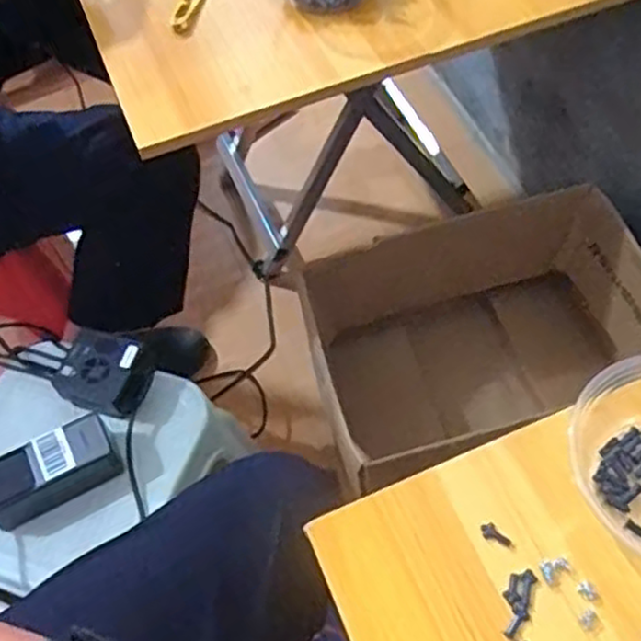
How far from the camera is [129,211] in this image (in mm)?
935

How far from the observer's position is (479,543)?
0.463m

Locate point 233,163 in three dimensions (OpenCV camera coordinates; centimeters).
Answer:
(-15.7, -28.4, 134.0)

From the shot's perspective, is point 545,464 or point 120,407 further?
point 120,407

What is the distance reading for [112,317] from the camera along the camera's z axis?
1.040 meters

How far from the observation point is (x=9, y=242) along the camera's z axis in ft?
3.013

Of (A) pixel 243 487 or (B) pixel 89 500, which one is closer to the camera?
(A) pixel 243 487

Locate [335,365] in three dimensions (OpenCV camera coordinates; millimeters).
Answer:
(22, 67, 1094)

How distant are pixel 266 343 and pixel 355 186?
1.346ft

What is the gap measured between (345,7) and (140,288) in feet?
1.532

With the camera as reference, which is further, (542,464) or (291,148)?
(291,148)

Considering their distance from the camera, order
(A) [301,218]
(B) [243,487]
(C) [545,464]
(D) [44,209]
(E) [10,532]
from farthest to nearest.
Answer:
1. (A) [301,218]
2. (D) [44,209]
3. (E) [10,532]
4. (B) [243,487]
5. (C) [545,464]

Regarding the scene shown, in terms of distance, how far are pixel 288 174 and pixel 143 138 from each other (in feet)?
2.058

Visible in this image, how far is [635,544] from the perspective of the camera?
1.474 feet

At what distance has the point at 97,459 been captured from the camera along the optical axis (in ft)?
2.475

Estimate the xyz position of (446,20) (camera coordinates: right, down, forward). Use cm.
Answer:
(13.2, -31.4, 76.4)

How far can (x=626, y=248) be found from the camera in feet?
3.160

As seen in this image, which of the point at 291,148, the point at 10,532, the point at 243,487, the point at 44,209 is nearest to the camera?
the point at 243,487

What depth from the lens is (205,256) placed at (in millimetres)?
1262

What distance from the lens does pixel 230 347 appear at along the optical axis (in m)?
1.167

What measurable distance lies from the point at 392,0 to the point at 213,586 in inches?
23.85

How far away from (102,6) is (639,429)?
29.08 inches

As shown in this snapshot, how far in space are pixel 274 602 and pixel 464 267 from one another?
2.195 feet
